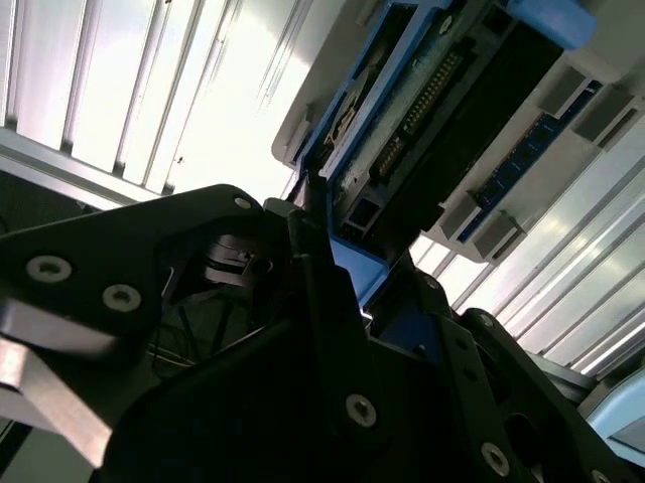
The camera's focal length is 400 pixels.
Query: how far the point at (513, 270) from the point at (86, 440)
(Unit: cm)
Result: Around 36.4 centimeters.
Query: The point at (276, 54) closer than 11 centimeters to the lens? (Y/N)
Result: N.
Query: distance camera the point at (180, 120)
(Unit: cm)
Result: Somewhere near 29.2 centimeters.
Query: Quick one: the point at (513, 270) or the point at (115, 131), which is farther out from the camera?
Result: My answer is the point at (513, 270).
